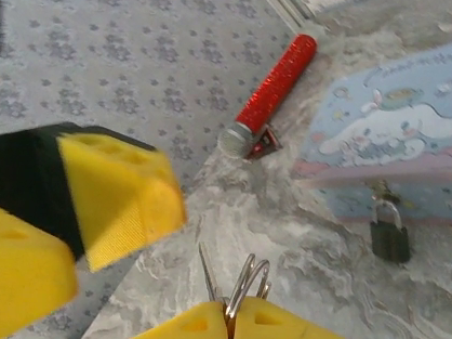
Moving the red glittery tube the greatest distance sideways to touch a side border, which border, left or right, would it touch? Left.
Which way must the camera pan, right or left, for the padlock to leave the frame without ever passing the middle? Left.
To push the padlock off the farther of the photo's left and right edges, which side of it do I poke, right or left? Right.
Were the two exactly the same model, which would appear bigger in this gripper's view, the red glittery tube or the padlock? The padlock.
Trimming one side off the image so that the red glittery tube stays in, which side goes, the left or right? Left.
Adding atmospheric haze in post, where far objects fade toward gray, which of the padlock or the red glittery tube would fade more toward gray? The red glittery tube.
